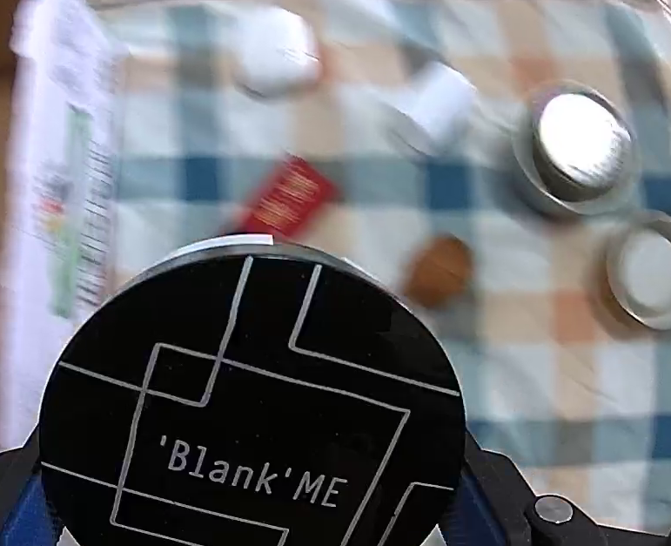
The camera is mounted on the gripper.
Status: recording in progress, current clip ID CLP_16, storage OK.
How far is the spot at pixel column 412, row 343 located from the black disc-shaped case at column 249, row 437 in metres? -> 0.032 m
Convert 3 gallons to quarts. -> 3 gallons equals 12 quarts.
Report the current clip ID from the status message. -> CLP_16
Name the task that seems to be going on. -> Picking up or moving a case
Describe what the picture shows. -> A gripper is at a round black case with thin line patterns, above a checked cloth with several small items scattered on it.
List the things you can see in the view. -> There is a black round case, a red packet, a brown roundish object, two white objects, two round containers and a printed white box on a checked cloth.
